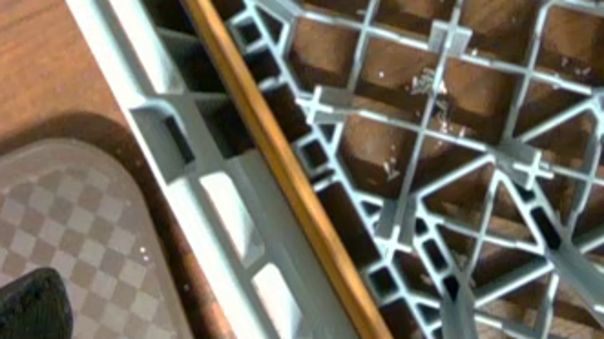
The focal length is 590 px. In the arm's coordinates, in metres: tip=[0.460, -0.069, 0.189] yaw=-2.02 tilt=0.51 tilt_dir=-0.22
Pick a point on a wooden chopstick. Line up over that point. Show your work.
Wooden chopstick: pixel (256, 113)
Where the gripper would land: (400, 203)
Offset right in the image ≈ -0.066 m
Offset up in the image ≈ 0.040 m
Image right, in the arm's axes = (cos(yaw), sin(yaw)) = (cos(-2.02), sin(-2.02)) = (-0.434, -0.901)
Image up, in the arm's axes = (-sin(yaw), cos(yaw)) = (0.901, -0.434)
Move = offset right × image right + offset up × image up = -0.066 × (-0.434, -0.901) + 0.040 × (0.901, -0.434) = (0.065, 0.042) m
New position = tip + move = (0.460, -0.069) + (0.065, 0.042) = (0.525, -0.027) m
Distance to move = √(0.065² + 0.042²) = 0.077 m
Lined up before moving (within 0.02 m)? 0.077 ≥ 0.02, so no
